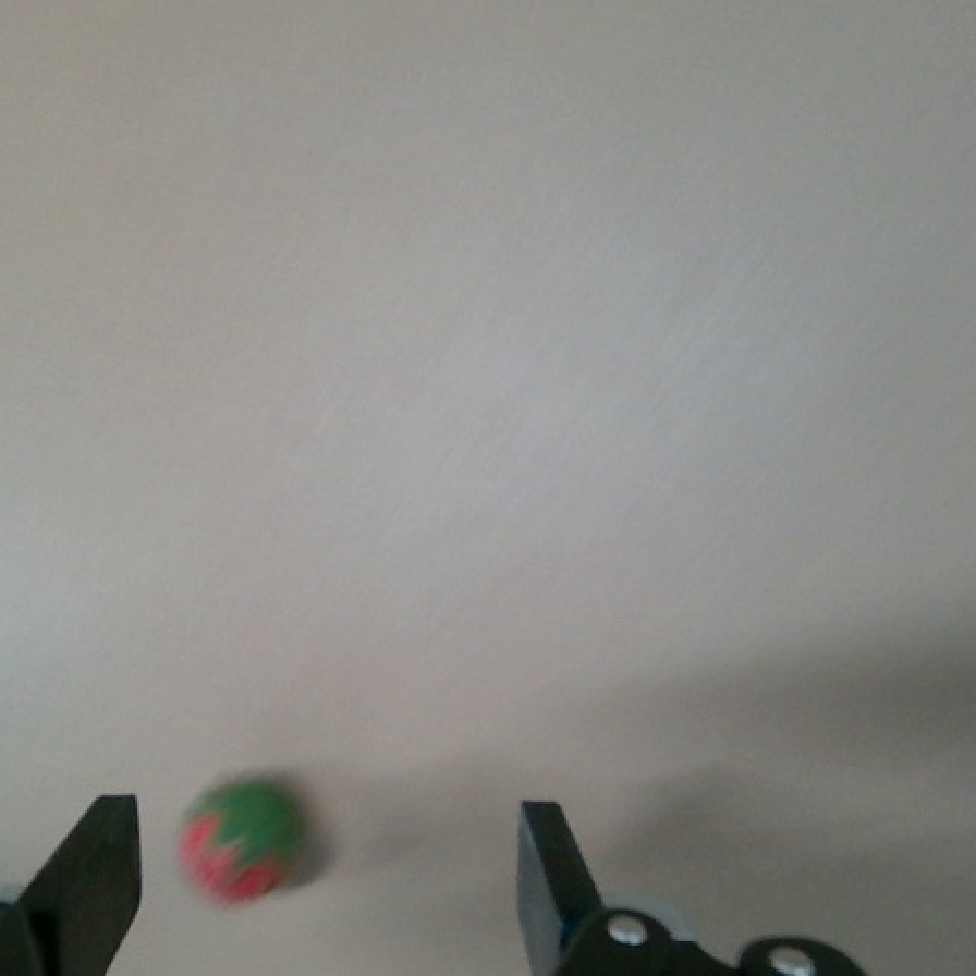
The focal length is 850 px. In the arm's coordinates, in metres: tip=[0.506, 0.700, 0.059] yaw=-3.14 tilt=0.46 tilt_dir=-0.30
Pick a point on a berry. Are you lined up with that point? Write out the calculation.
Berry: pixel (245, 842)
Spot straight below the gripper: (450, 756)
Offset right in the image ~ -0.051 m
Offset up in the image ~ -0.023 m
Image right, in the arm's axes = (cos(yaw), sin(yaw)) = (cos(-3.14), sin(-3.14)) = (-1.000, -0.002)
Image up, in the arm's axes = (-sin(yaw), cos(yaw)) = (0.002, -1.000)
Move = offset right * image right + offset up * image up = -0.051 * (-1.000, -0.002) + (-0.023) * (0.002, -1.000) = (0.051, 0.023) m
Target = tip + move = (0.506, 0.700) + (0.051, 0.023) = (0.557, 0.723) m
Length of the move = sqrt(0.051**2 + 0.023**2) = 0.056 m
Lined up (within 0.02 m)? 0.056 >= 0.02, so no
